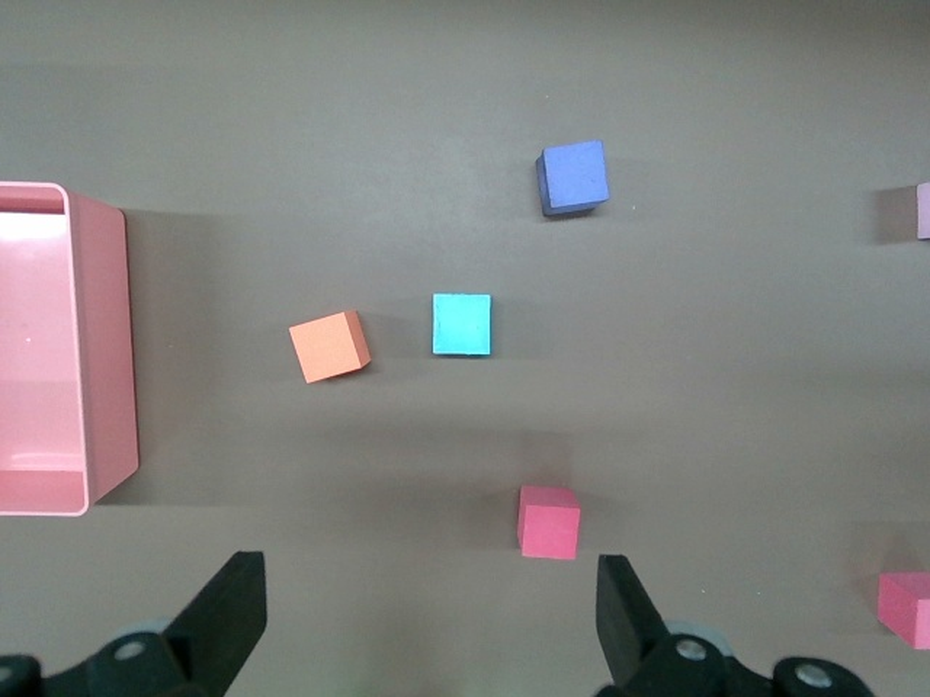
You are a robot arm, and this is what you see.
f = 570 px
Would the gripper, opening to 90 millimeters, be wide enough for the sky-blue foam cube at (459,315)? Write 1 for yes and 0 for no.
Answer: 1
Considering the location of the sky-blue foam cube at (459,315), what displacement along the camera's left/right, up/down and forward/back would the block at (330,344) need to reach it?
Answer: 132 millimeters to the right, 29 millimeters up, 2 millimeters back
